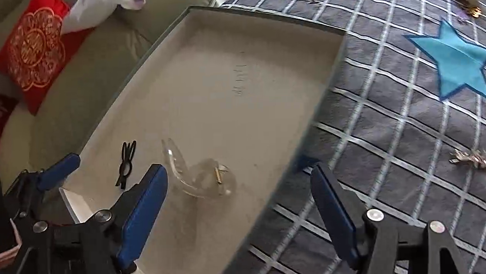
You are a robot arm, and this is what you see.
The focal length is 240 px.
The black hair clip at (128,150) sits 24 centimeters from the camera.
